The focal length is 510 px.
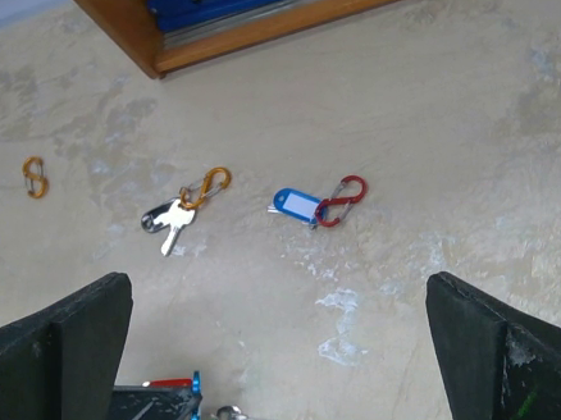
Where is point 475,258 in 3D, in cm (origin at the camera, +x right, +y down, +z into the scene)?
(14.6, 3.6, 37.3)

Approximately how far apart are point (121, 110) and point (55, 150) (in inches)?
3.36

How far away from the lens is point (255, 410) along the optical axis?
0.39 metres

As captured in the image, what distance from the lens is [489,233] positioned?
1.230 ft

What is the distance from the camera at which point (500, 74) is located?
0.41m

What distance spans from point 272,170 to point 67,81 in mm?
285

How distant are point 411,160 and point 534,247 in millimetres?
115

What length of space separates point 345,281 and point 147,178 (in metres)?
0.22

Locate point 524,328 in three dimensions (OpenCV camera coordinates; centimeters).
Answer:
(4.8, 2.3, 9.7)

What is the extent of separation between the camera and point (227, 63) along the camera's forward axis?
1.661ft

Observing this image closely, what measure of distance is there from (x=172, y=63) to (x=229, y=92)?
0.07 meters

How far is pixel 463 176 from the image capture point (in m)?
0.40

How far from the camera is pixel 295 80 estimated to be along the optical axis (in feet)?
1.56

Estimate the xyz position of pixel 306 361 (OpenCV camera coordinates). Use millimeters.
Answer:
(20, 118, 386)

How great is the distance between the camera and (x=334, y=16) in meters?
0.47

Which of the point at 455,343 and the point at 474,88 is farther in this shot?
the point at 474,88

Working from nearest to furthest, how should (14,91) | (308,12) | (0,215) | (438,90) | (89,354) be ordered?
(89,354) < (438,90) < (308,12) < (0,215) < (14,91)

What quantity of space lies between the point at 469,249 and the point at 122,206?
0.32 metres

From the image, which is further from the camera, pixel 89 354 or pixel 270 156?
pixel 270 156

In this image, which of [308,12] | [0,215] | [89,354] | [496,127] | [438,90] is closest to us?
[89,354]

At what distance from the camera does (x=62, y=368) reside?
0.336 feet

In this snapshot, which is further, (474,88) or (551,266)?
(474,88)

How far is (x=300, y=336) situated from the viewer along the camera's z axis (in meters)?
0.39
